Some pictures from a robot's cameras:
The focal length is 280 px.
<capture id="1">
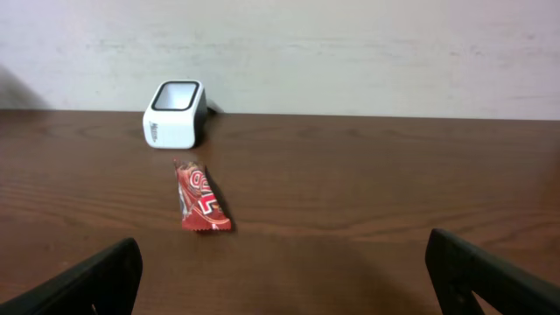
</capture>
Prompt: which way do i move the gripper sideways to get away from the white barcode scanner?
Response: right

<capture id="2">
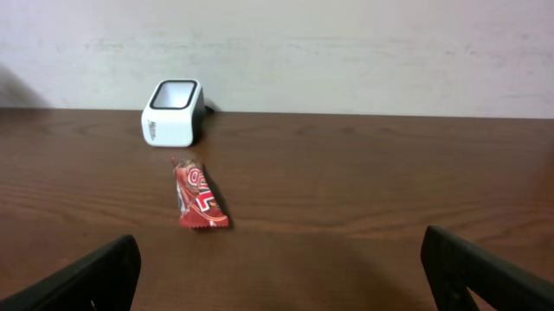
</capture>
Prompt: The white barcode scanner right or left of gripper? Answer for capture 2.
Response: left

